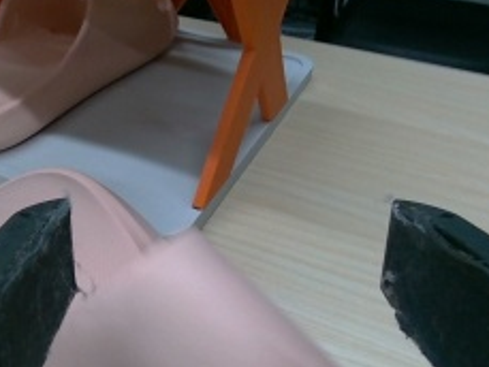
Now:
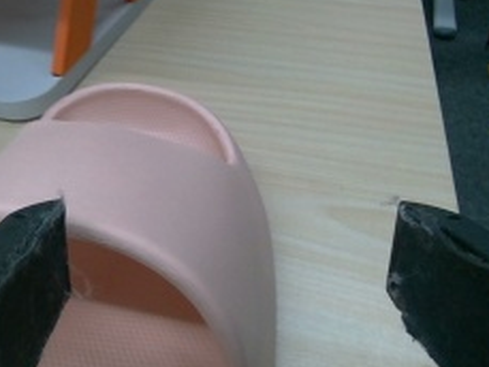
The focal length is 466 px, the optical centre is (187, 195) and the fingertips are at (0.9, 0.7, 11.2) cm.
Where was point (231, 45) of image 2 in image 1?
[372, 187]
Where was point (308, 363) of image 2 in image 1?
out of view
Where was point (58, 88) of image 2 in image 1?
[196, 223]
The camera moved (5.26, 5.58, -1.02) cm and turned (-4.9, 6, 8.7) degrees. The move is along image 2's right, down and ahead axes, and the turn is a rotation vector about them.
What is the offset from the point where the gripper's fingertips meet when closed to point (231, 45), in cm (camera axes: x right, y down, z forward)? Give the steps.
Match in image 1: (372, 187)
Lens distortion: small
Without the rotation = (372, 187) rotated by (4.9, -6, -8.7) degrees = (313, 124)
Shift in x = 313 - 231 = 82 px
Pixels from centre = 313 - 187 = 126 px
Depth = (focal length * move right - pixels from centre * move ahead) / shift = (466 * 5.26 - 126 * (-1.02)) / 82 = (2451.16 - (-128.52)) / 82 = 2579.68 / 82 = 31.5 cm
Right of the camera = (x - centre x) * depth / focal length = (231 - 187) * 31.5 / 466 = 3.0 cm
Down from the camera = (y - centre y) * depth / focal length = (45 - 195) * 31.5 / 466 = -10.1 cm
From the fingertips = (right, down, depth) - fingertips = (3.0, -10.1, 31.5) - (0.9, 0.7, 11.2) = (2.1, -10.8, 20.3) cm
If I closed now, would that point be between the fingertips? no
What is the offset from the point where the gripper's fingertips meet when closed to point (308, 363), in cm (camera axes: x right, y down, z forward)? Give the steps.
Match in image 1: out of view, so can't triangulate
Estimated depth ~ 16.2 cm
Right of the camera = (x - centre x) * depth / focal length = (308 - 187) * 16.2 / 466 = 4.2 cm
Down from the camera = (y - centre y) * depth / focal length = (363 - 195) * 16.2 / 466 = 5.8 cm
From the fingertips = (right, down, depth) - fingertips = (4.2, 5.8, 16.2) - (0.9, 0.7, 11.2) = (3.3, 5.1, 5.0) cm
If I closed now, would that point be between the fingertips? no
